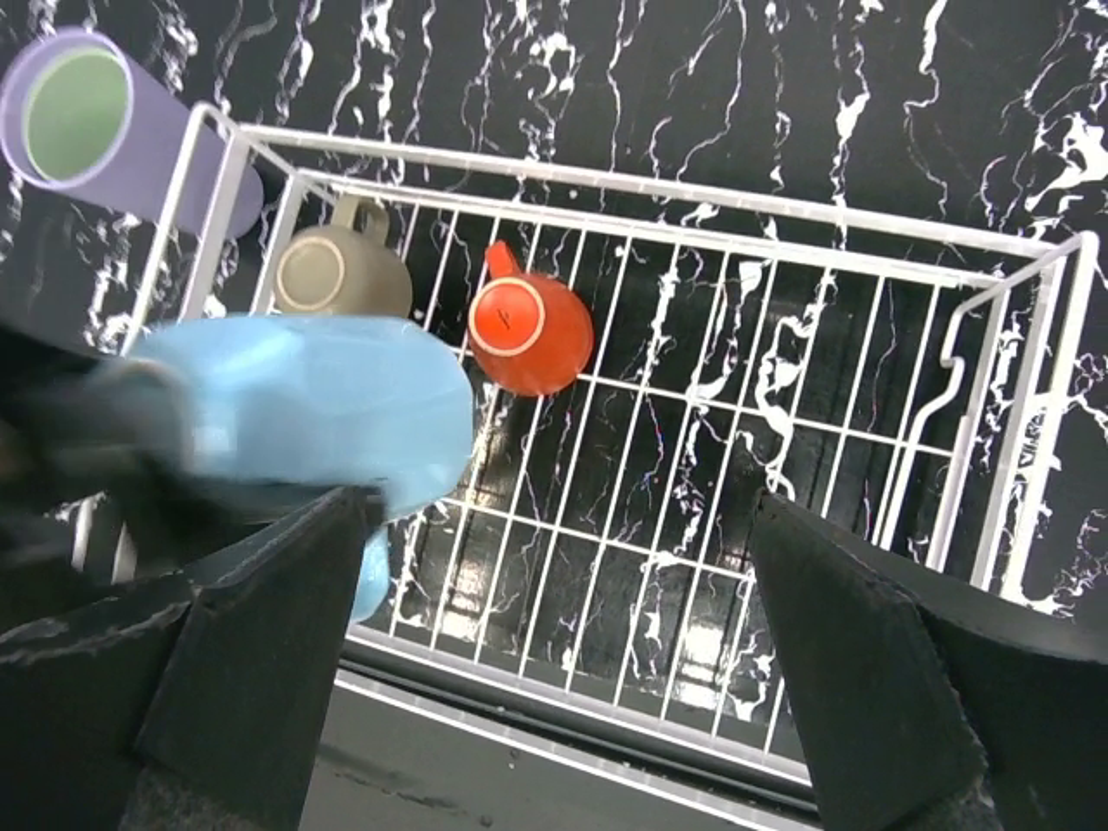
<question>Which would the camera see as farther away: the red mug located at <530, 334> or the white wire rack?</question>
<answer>The white wire rack.</answer>
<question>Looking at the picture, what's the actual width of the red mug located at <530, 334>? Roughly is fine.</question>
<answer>3 inches.</answer>
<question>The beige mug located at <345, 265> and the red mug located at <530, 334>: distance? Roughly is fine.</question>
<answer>4 inches.</answer>
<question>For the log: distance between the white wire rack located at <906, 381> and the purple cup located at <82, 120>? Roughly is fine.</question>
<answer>20 inches.</answer>
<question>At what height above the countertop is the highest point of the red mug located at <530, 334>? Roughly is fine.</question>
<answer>4 inches.</answer>
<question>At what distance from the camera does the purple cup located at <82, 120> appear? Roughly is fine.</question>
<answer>16 inches.</answer>
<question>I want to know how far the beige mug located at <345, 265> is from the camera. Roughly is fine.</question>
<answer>14 inches.</answer>
